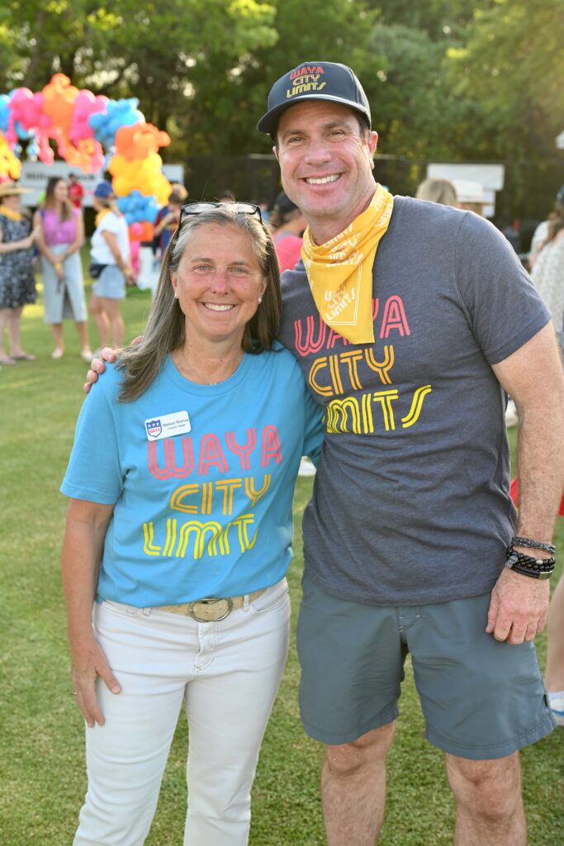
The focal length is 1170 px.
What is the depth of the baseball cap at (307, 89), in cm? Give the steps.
Endpoints: (257, 124), (370, 110)
Actual size ~ 19.0 cm
Size in the image = sqrt((370 - 257)**2 + (124 - 110)**2) = 114 px
Depth = focal length * actual size / size in the image = 1170 * 19.0 / 114 = 195.0 cm
